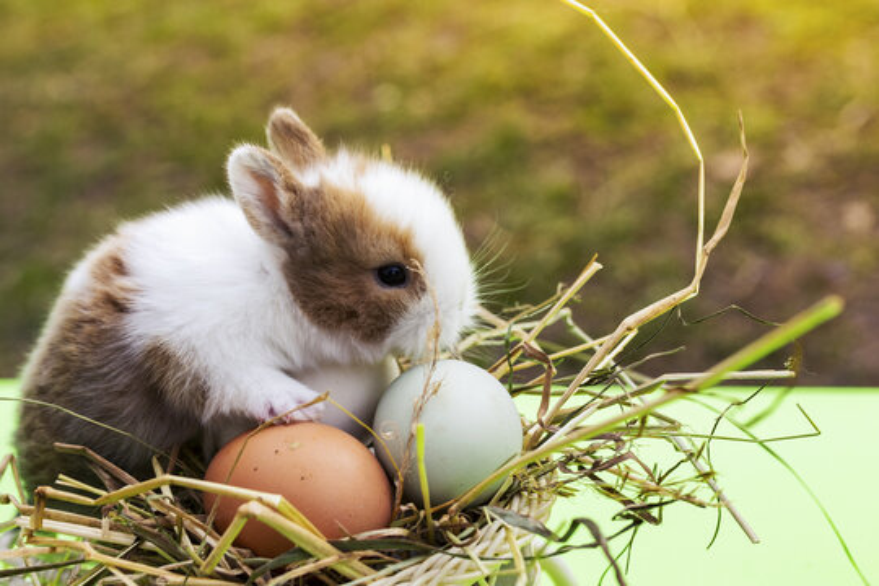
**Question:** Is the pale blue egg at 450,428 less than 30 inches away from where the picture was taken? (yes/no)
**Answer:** Yes

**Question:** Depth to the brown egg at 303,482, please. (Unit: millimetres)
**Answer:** Roughly 420 millimetres

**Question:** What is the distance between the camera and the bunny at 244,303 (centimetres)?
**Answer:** Roughly 45.6 centimetres

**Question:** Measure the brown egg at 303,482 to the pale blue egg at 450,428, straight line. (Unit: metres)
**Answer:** Roughly 0.046 metres

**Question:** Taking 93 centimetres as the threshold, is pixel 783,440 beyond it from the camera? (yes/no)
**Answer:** No

